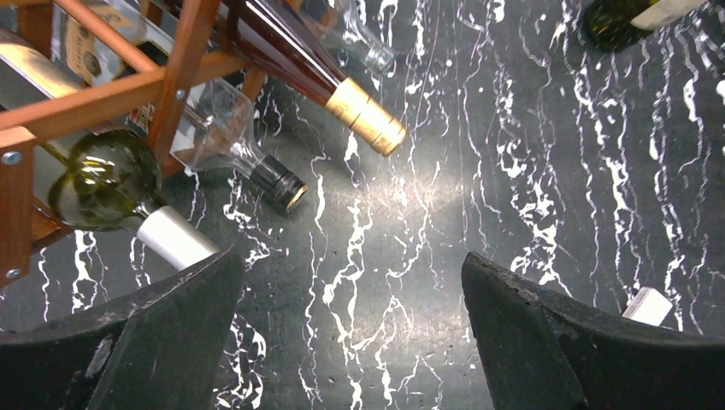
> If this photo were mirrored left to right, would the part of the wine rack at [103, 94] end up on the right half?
Yes.
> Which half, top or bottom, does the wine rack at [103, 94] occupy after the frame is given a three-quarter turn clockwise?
Bottom.
